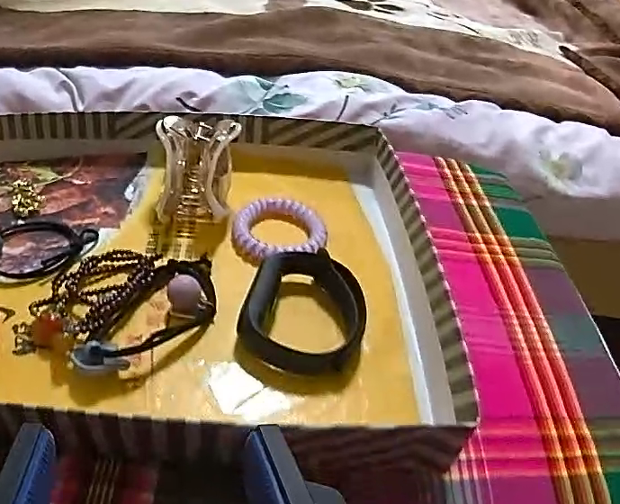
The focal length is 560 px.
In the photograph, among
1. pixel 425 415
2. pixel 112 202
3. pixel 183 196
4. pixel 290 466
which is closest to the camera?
pixel 290 466

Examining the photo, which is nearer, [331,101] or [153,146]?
[153,146]

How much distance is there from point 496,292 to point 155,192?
0.21 metres

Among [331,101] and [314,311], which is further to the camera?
[331,101]

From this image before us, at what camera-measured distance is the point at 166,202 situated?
0.901ft

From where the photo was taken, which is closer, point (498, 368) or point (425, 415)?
point (425, 415)

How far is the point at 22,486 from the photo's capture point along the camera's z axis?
8.2 cm

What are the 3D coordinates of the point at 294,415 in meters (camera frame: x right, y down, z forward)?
(-0.004, 0.065, 0.216)

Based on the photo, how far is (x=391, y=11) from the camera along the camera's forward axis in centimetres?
103.2

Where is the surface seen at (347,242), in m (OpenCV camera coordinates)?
(0.021, -0.005, 0.310)

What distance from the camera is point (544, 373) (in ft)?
0.84

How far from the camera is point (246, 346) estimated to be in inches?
9.35

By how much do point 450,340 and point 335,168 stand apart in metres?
0.17

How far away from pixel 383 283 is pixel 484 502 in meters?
0.12

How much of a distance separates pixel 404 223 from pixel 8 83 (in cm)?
52.7

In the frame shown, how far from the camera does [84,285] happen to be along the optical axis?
9.82 inches

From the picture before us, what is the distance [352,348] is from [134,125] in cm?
21.3

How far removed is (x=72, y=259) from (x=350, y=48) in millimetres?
607

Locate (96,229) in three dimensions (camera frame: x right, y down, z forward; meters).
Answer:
(-0.115, -0.014, 0.286)

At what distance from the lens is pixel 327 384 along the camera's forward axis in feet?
0.76

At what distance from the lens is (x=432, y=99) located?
0.64m

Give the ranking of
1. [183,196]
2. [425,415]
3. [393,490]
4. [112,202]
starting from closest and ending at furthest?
[393,490], [425,415], [183,196], [112,202]

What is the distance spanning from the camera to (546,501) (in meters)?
0.20
